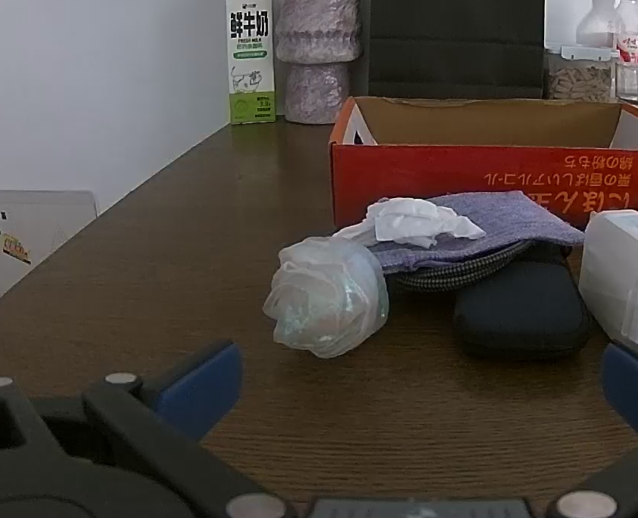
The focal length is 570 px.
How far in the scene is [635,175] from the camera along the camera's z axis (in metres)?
0.398

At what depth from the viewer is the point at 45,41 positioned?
3.189 ft

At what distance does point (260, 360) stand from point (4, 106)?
1.052m

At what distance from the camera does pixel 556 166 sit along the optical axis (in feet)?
1.324

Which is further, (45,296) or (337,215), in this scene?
(337,215)

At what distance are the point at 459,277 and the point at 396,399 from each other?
0.079m

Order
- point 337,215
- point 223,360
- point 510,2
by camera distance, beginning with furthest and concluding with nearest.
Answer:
point 510,2 > point 337,215 > point 223,360

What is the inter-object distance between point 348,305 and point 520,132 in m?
0.434

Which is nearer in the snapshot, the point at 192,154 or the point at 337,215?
the point at 337,215

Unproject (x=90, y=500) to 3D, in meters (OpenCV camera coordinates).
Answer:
(-0.030, 0.030, 0.063)

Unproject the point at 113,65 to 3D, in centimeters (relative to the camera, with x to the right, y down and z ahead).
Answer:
(-39.8, -34.7, 96.8)

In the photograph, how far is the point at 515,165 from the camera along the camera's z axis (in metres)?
0.408

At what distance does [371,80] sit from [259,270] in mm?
478

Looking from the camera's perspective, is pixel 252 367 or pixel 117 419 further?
pixel 252 367

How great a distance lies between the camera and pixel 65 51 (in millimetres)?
973

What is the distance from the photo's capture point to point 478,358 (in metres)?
0.290

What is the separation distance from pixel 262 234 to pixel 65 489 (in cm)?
40.2

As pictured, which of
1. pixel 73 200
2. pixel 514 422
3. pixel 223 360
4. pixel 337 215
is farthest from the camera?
pixel 73 200

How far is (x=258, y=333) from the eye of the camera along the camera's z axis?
0.329m

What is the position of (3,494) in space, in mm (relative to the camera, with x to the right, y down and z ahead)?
(-42, 31, 61)

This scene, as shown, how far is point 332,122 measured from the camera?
82.8cm

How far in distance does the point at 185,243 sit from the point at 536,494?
13.07 inches

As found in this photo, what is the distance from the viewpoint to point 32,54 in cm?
98.9
